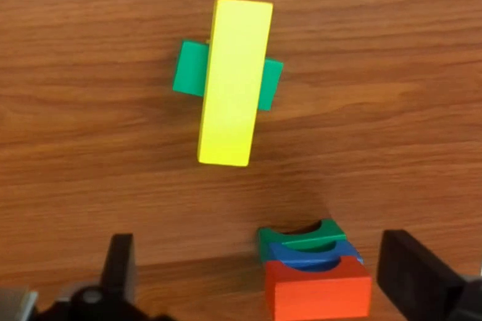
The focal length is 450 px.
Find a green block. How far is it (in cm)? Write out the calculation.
Position in the image: (309, 241)
Endpoints: (258, 246), (339, 228)
Size in the image = sqrt((339 - 258)**2 + (246 - 228)**2) = 83 px
True size ~ 6.5 cm
Depth = focal length * true size / size in the image = 450 * 6.5 / 83 = 35.2 cm
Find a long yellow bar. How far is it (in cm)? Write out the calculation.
Position in the image: (241, 17)
Endpoints: (223, 164), (244, 0)
Size in the image = sqrt((244 - 223)**2 + (164 - 0)**2) = 165 px
True size ~ 9.1 cm
Depth = focal length * true size / size in the image = 450 * 9.1 / 165 = 24.8 cm
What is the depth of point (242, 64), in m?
0.254
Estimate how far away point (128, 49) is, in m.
0.320
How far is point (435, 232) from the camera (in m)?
0.381
